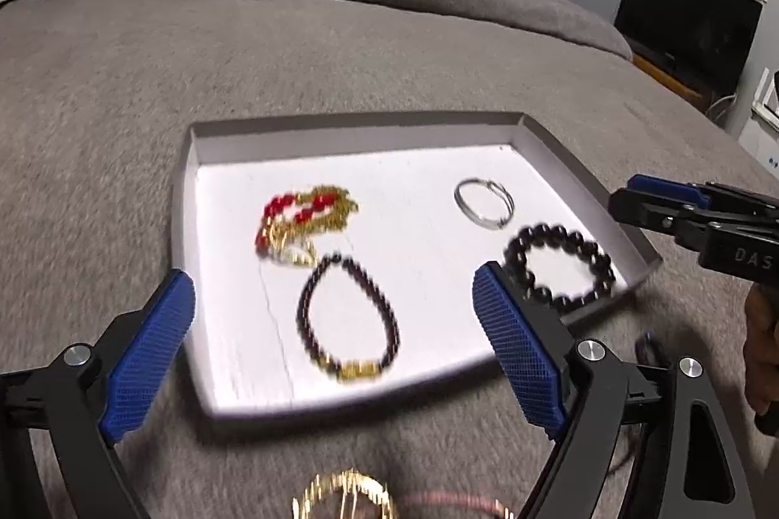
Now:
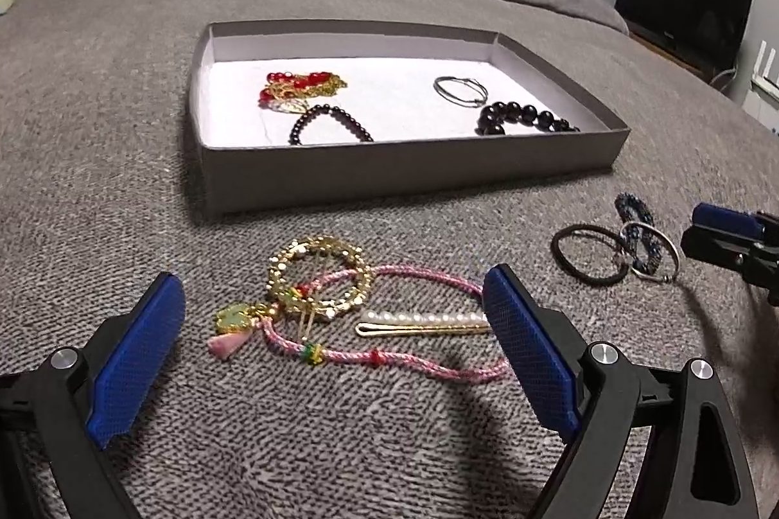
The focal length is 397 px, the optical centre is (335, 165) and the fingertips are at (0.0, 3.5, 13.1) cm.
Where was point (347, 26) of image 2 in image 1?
[353, 118]
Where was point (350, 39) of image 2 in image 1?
[358, 134]
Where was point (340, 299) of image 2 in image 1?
out of view
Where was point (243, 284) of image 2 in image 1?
out of view
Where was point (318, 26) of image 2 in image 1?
[320, 122]
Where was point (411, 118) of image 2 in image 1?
[432, 262]
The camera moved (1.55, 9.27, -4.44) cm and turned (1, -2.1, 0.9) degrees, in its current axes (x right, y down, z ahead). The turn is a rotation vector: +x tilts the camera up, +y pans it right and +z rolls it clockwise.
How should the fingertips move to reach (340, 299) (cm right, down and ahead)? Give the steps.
In image 1: out of view, so can't triangulate
Estimated depth ≈ 13.9 cm
Right of the camera ≈ 0.2 cm
Down from the camera ≈ 4.9 cm
Offset = (right, down, depth) − fingertips = (0.2, 4.9, 13.9) − (0.0, 3.5, 13.1) = (0.2, 1.4, 0.8) cm
Between the fingers? maybe
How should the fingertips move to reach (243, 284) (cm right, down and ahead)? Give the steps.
In image 1: out of view, so can't triangulate
Estimated depth ≈ 14.2 cm
Right of the camera ≈ -3.5 cm
Down from the camera ≈ 4.5 cm
Offset = (right, down, depth) − fingertips = (-3.5, 4.5, 14.2) − (0.0, 3.5, 13.1) = (-3.5, 1.0, 1.1) cm
Between the fingers? maybe
